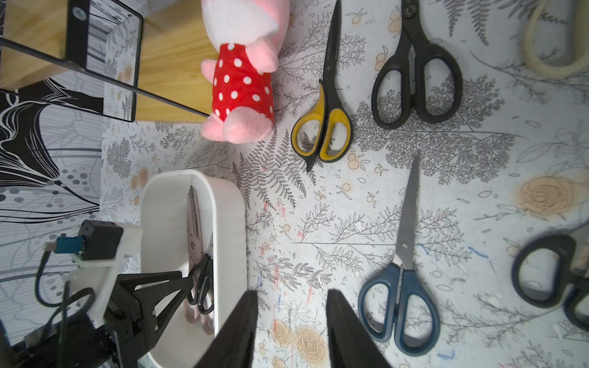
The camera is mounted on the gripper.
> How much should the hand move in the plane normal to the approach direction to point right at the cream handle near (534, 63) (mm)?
182 mm to the right, 95 mm up
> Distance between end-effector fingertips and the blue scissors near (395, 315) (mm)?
~152 mm
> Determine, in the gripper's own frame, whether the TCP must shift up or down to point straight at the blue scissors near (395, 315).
down
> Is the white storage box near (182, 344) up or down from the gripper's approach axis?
down
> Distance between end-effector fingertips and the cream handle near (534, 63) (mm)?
~235 mm
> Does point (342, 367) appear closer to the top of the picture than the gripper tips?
no
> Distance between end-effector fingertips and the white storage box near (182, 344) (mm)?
~311 mm
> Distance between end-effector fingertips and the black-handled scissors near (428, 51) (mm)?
~219 mm
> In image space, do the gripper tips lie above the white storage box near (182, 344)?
yes
